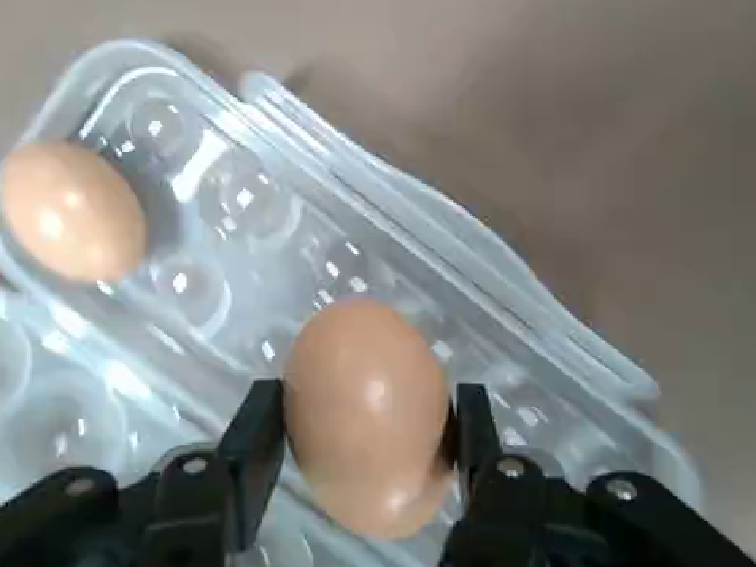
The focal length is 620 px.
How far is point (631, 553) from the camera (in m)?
0.092
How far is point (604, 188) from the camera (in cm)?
25.7
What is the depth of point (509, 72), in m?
0.251
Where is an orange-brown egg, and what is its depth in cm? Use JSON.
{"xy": [366, 415], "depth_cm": 13.1}
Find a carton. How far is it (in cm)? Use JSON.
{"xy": [213, 205], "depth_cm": 25.4}
